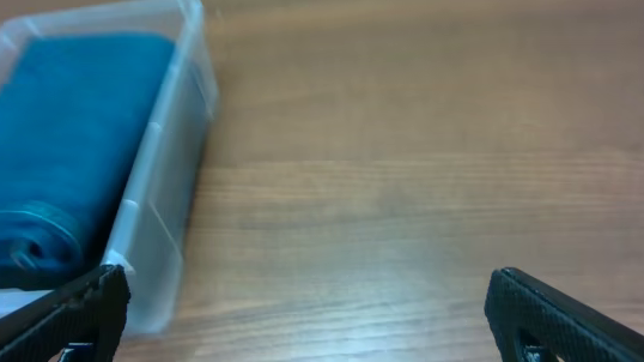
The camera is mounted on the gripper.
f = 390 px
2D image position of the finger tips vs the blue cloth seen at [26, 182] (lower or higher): lower
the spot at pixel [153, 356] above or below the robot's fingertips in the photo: below
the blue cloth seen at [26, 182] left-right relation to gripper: left
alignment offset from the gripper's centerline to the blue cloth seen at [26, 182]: left by 237 millimetres, down by 93 millimetres
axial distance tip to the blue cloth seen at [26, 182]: 208 millimetres
